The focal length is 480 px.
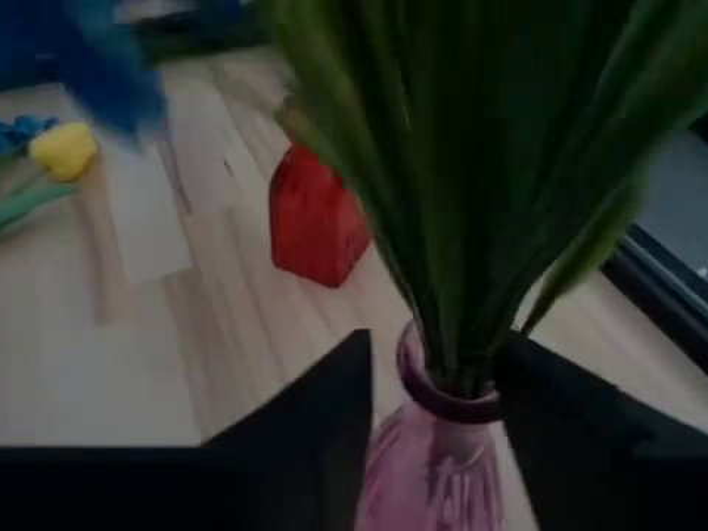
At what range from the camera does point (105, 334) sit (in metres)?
0.297

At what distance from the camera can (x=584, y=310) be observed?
0.978 ft

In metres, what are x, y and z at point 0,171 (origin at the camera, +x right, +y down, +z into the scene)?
(-0.276, -0.074, 0.398)

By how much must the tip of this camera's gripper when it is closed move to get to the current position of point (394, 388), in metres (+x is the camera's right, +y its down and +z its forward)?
(0.003, 0.050, 0.159)

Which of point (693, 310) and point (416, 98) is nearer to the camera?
point (416, 98)

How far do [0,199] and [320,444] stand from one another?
1.337 ft

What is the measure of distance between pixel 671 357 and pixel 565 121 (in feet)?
0.895

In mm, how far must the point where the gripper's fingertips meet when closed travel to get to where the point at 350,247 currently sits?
206

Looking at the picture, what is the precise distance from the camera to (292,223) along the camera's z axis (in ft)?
0.973

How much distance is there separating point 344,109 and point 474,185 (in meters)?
0.023

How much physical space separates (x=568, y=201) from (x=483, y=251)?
1.6cm

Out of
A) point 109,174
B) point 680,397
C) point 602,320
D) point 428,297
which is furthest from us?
point 109,174

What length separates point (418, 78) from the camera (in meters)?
0.068

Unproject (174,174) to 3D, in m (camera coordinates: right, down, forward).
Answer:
(-0.143, -0.073, 0.398)

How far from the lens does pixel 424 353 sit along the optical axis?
0.336ft

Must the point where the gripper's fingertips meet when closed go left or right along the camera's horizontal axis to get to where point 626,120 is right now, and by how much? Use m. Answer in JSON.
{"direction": "right", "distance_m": 0.020}

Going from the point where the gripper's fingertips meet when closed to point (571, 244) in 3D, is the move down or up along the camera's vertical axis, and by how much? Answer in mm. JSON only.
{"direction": "up", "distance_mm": 23}

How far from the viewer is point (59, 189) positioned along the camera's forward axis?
0.375 metres

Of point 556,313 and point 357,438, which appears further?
point 556,313

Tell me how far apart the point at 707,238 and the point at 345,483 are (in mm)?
1795

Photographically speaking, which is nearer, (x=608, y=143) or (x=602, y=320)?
(x=608, y=143)

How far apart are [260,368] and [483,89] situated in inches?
9.40

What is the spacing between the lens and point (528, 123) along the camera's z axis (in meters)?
0.067

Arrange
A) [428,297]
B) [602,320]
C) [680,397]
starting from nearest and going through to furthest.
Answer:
[428,297], [680,397], [602,320]

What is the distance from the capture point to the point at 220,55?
53.7 centimetres

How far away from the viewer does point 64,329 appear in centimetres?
29.9

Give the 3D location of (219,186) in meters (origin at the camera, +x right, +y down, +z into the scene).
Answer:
(-0.105, -0.062, 0.387)
